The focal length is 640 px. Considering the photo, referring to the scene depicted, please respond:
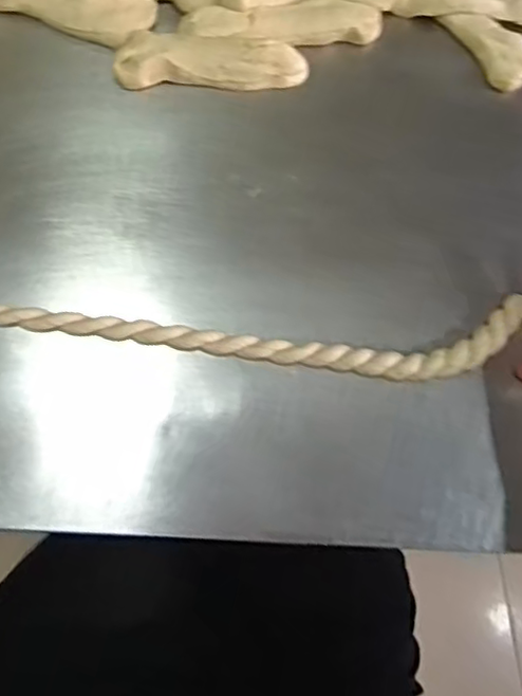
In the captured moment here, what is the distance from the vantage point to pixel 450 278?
46.9 cm

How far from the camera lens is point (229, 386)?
41.8 cm

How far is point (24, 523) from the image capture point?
39.5cm

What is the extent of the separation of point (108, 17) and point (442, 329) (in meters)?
0.329

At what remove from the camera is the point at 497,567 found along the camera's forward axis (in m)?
1.069

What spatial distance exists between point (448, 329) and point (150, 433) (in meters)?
0.202

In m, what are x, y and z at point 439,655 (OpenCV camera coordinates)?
(0.239, 0.422, 1.127)

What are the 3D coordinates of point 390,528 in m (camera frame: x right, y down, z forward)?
(0.069, 0.097, 0.428)

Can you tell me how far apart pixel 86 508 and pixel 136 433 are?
52 mm

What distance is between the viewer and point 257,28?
0.457 m

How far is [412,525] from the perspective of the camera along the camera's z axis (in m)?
0.431

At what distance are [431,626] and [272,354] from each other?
33.19 inches

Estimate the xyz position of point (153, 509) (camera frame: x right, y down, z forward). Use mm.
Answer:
(-69, 90, 409)

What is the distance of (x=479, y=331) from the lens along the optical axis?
44.0 cm

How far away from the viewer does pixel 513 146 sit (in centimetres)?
51.0

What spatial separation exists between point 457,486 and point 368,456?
0.174ft

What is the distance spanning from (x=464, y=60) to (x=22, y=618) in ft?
1.886

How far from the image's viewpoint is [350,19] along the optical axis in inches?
18.36
